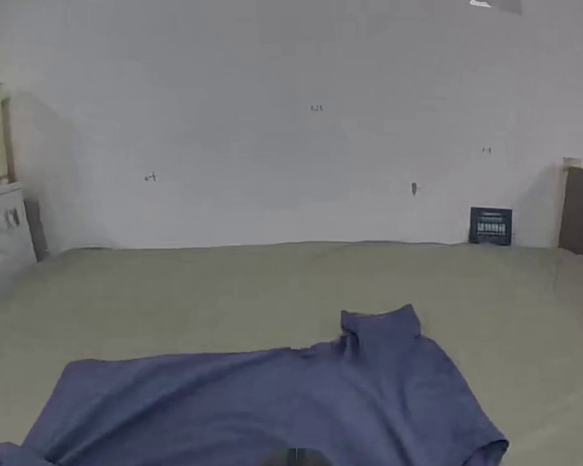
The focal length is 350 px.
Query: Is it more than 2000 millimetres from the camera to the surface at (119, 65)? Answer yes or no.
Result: No
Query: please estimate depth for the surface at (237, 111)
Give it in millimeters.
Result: About 1207 millimetres
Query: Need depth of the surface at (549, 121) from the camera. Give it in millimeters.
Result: About 1077 millimetres
